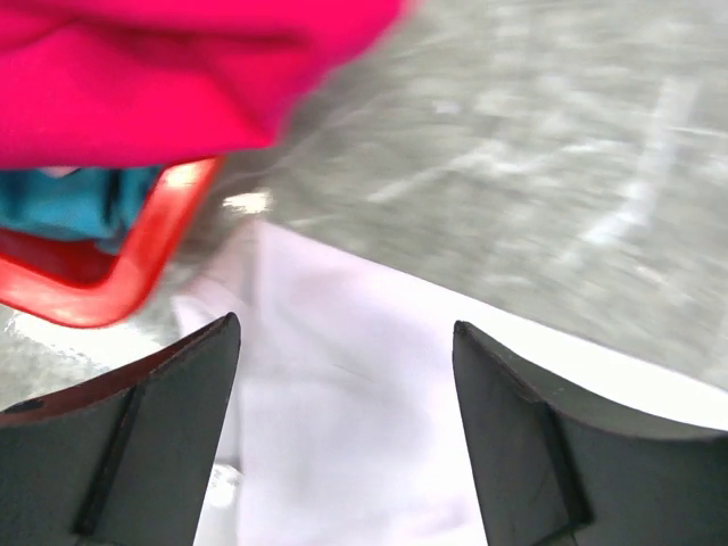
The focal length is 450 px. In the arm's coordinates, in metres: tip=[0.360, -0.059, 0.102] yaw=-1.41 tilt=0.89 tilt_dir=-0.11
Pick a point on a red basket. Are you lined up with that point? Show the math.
Red basket: at (74, 284)
Spot straight below the gripper: (299, 304)
Error right in the picture ≈ -0.083 m
Error up in the picture ≈ 0.014 m
Picture right, in the arm's axes = (cos(yaw), sin(yaw)) = (cos(-1.41), sin(-1.41)) = (0.160, -0.987)
Picture up, in the arm's axes = (-sin(yaw), cos(yaw)) = (0.987, 0.160)
Move = error right * picture right + error up * picture up = -0.083 * (0.160, -0.987) + 0.014 * (0.987, 0.160) = (0.001, 0.084) m
Goal = tip + move = (0.360, -0.059) + (0.001, 0.084) = (0.361, 0.025) m
Distance to move = sqrt(0.001^2 + 0.084^2) = 0.084 m
Lined up (within 0.02 m)? 0.084 >= 0.02, so no
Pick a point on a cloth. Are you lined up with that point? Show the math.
Cloth: at (115, 82)
Spot straight below the gripper: (299, 304)
Error right in the picture ≈ -0.068 m
Error up in the picture ≈ 0.071 m
Picture right, in the arm's axes = (cos(yaw), sin(yaw)) = (cos(-1.41), sin(-1.41)) = (0.160, -0.987)
Picture up, in the arm's axes = (-sin(yaw), cos(yaw)) = (0.987, 0.160)
Move = error right * picture right + error up * picture up = -0.068 * (0.160, -0.987) + 0.071 * (0.987, 0.160) = (0.059, 0.078) m
Goal = tip + move = (0.360, -0.059) + (0.059, 0.078) = (0.419, 0.019) m
Distance to move = sqrt(0.059^2 + 0.078^2) = 0.098 m
Lined up (within 0.02 m)? 0.098 >= 0.02, so no
